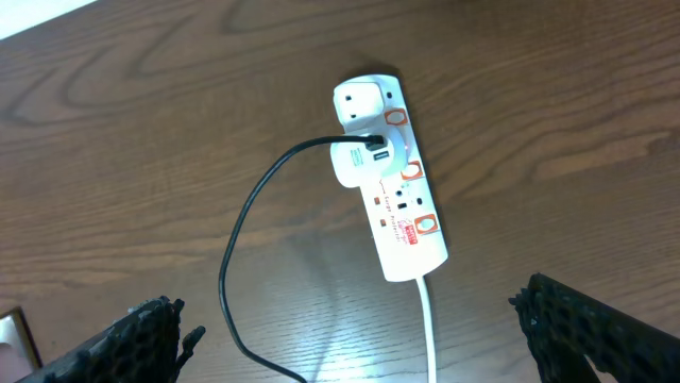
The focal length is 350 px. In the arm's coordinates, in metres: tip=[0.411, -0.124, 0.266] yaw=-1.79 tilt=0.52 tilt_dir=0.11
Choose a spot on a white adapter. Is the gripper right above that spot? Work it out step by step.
White adapter: pixel (384, 169)
Spot straight below the gripper: (382, 240)
Error right in the picture ≈ 0.003 m
Error up in the picture ≈ 0.066 m
Picture right, in the arm's axes = (cos(yaw), sin(yaw)) = (cos(-1.79), sin(-1.79)) = (-0.217, -0.976)
Picture up, in the arm's axes = (-sin(yaw), cos(yaw)) = (0.976, -0.217)
Move = error right · picture right + error up · picture up = 0.003 · (-0.217, -0.976) + 0.066 · (0.976, -0.217) = (0.064, -0.017) m
Goal = tip + move = (0.411, -0.124) + (0.064, -0.017) = (0.475, -0.141) m
Length of the move = √(0.064² + (-0.017)²) = 0.066 m
Lined up (within 0.02 m)? 0.066 ≥ 0.02, so no
